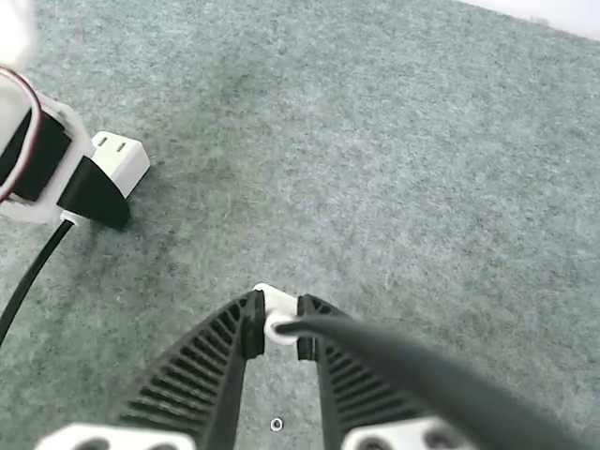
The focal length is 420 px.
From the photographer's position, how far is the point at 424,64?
0.946 ft

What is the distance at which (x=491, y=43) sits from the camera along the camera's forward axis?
0.974 feet

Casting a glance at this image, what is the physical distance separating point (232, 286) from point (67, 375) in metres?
0.090

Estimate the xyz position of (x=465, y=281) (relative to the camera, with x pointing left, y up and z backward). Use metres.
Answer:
(-0.090, -0.032, -0.226)

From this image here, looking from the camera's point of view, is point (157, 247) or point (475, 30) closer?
point (157, 247)

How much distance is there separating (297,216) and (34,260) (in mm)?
144

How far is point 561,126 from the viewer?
0.268 meters

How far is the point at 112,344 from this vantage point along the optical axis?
0.707ft

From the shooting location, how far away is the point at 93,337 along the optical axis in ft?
0.711

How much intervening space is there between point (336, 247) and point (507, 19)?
0.716 ft

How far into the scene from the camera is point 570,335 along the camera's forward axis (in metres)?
0.215

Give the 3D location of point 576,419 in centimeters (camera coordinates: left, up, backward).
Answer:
(-13.2, -9.3, -19.9)

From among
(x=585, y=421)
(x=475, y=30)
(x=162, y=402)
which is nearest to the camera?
(x=162, y=402)

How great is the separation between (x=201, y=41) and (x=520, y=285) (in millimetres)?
254

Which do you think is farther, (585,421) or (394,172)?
(394,172)

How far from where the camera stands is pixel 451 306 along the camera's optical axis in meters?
0.220

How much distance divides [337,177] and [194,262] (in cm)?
9.5

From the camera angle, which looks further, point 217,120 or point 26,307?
point 217,120

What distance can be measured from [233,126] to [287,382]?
0.507 feet

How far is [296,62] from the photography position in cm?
28.9

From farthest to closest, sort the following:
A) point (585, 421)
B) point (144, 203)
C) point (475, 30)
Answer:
1. point (475, 30)
2. point (144, 203)
3. point (585, 421)

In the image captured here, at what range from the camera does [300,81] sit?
0.282 metres

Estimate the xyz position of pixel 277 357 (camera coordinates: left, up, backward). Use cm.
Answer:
(0.9, -6.7, -21.1)
